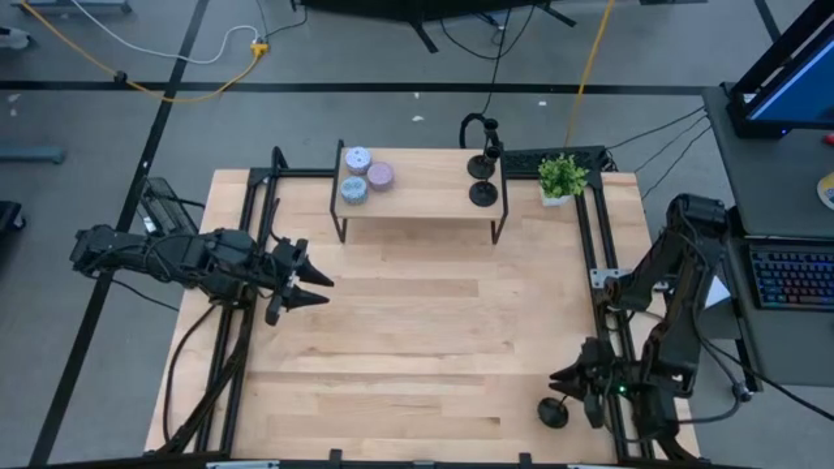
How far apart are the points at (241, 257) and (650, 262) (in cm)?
76.5
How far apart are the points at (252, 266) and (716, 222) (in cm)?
81.5
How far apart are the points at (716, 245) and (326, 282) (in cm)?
68.0
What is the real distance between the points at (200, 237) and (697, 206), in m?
0.88
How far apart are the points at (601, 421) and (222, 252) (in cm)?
69.9
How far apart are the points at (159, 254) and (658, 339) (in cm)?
88.1
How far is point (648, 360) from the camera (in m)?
0.69
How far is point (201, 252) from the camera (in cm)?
74.6
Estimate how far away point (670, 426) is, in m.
0.66
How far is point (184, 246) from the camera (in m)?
0.75
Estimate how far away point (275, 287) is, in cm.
77.0
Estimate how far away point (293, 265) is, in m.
0.80
